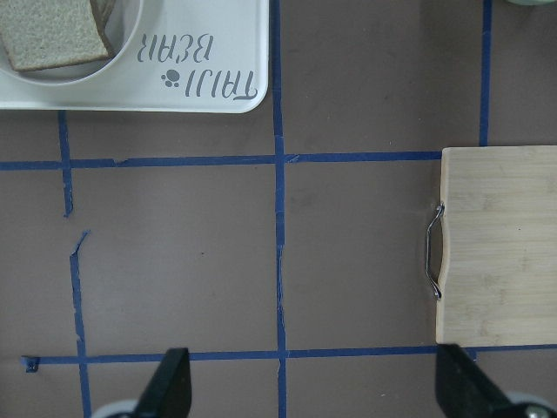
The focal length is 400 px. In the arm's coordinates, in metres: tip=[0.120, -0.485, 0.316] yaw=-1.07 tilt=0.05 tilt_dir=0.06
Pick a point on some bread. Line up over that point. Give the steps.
Bread: at (48, 35)
Going straight down, the gripper lands at: (286, 239)
Offset right in the picture ≈ -0.241 m
Offset up in the picture ≈ 0.224 m
Picture right, in the arm's axes = (cos(yaw), sin(yaw)) = (cos(-1.07), sin(-1.07)) = (0.480, -0.877)
Picture up, in the arm's axes = (-sin(yaw), cos(yaw)) = (0.877, 0.480)
Move = offset right × picture right + offset up × picture up = -0.241 × (0.480, -0.877) + 0.224 × (0.877, 0.480) = (0.081, 0.319) m
Goal = tip + move = (0.120, -0.485) + (0.081, 0.319) = (0.201, -0.166) m
Length of the move = √(0.081² + 0.319²) = 0.329 m
Lined up before moving (within 0.02 m)? 0.329 ≥ 0.02, so no
